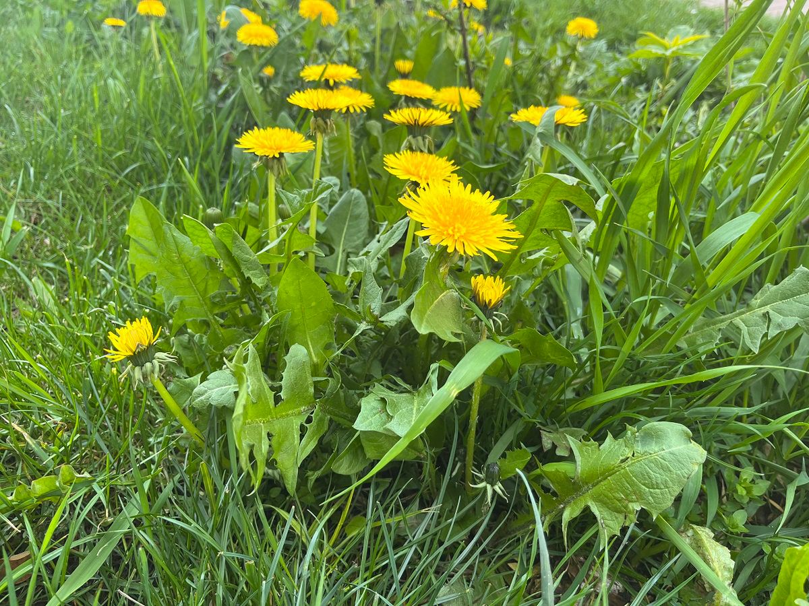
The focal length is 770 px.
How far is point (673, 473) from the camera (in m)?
0.298
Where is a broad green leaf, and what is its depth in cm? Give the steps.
Position in the image: (627, 476)
Edges: (549, 512), (696, 444)
Span in the image = √((696 - 549)² + (512 - 444)²) = 162 px
Real span ≈ 6.5 cm
Depth = focal length × real span / span in the image = 770 × 6.5 / 162 = 30.9 cm
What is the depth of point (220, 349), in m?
0.370
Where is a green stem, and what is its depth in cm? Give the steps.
Position in the image: (473, 419)
Edges: (466, 490), (485, 324)
Span in the image = √((485 - 466)² + (490 - 324)²) = 167 px
Real span ≈ 7.1 cm
Depth = focal length × real span / span in the image = 770 × 7.1 / 167 = 32.7 cm
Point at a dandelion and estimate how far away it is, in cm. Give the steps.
Position in the image: (146, 363)
Edges: (122, 327), (199, 444)
Span in the image = √((199 - 122)² + (444 - 327)²) = 140 px
Real span ≈ 5.9 cm
Depth = focal length × real span / span in the image = 770 × 5.9 / 140 = 32.5 cm
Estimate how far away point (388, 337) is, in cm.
35.7
